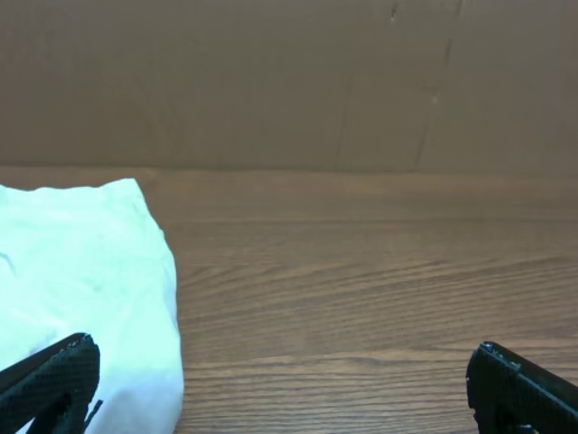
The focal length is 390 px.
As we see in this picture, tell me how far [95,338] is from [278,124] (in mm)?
445

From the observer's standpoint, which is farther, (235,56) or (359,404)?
(235,56)

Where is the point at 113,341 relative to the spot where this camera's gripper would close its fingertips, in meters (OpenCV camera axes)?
(-0.100, 0.039, 0.130)

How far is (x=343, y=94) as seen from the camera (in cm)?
59.5

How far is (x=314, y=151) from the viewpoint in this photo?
636 mm

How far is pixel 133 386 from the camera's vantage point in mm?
209

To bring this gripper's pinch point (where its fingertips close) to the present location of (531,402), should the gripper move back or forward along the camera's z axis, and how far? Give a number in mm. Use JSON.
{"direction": "back", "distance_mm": 22}

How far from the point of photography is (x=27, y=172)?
0.548 metres

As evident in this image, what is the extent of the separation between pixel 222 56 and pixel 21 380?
0.535 metres

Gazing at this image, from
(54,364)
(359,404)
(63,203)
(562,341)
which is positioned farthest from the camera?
(562,341)

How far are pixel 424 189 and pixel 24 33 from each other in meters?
0.598

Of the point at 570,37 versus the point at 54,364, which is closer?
the point at 54,364

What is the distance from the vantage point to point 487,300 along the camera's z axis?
395 mm

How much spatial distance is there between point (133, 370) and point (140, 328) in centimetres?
2.6

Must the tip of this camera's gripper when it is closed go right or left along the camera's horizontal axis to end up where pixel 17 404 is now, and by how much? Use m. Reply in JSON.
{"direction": "left", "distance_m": 0.046}

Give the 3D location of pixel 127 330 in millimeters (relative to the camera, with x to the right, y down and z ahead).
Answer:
(-97, 68, 232)

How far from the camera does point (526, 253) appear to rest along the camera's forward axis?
48.3 cm

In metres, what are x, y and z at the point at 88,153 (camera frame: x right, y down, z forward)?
(-0.299, -0.094, 0.579)

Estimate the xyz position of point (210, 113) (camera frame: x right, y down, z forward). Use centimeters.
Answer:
(-11.7, -15.2, 57.8)

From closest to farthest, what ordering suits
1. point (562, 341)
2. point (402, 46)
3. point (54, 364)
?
point (54, 364), point (562, 341), point (402, 46)

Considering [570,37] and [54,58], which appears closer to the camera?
[54,58]

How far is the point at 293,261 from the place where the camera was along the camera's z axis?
0.424m

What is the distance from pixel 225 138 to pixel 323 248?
0.844 feet

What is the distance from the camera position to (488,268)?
0.446m

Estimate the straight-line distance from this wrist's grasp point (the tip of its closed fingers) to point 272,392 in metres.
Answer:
0.208

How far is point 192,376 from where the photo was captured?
0.937 feet

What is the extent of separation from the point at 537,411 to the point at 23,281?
0.278 meters
